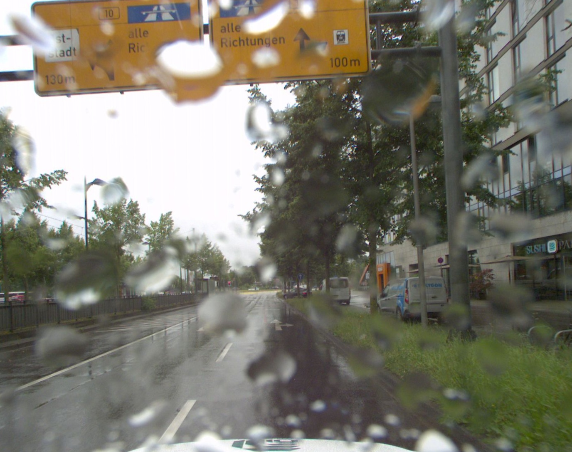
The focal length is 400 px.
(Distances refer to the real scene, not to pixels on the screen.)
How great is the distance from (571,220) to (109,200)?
25.4 metres

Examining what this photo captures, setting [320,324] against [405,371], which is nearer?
[405,371]

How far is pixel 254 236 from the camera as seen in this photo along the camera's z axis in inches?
921

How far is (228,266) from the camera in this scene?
71640 millimetres

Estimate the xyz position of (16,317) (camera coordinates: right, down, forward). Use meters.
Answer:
(-8.40, 2.78, 11.71)

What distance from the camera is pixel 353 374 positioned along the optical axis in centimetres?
939

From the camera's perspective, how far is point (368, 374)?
7.30 metres

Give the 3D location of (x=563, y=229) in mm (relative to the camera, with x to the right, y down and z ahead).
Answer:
(15125, 349, 23440)

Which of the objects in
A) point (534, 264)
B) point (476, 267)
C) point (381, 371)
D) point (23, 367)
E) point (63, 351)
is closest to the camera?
point (381, 371)

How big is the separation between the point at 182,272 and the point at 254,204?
58.6 ft

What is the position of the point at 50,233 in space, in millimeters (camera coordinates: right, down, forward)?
(-31266, 1055, 51866)

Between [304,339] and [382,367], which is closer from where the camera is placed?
[382,367]

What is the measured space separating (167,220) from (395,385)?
29393mm

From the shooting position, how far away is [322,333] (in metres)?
13.7

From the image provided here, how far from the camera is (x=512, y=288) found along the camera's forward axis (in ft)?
90.9

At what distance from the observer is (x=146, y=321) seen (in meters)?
19.7

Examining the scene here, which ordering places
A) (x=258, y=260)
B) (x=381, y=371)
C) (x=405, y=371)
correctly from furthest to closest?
1. (x=258, y=260)
2. (x=381, y=371)
3. (x=405, y=371)

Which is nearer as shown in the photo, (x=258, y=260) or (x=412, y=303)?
(x=412, y=303)

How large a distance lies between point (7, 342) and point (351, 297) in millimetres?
26964

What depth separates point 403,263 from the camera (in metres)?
48.9

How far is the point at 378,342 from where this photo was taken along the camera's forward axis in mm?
8342

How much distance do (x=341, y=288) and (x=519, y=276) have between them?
12.6m

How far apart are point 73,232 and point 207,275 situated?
2212 centimetres
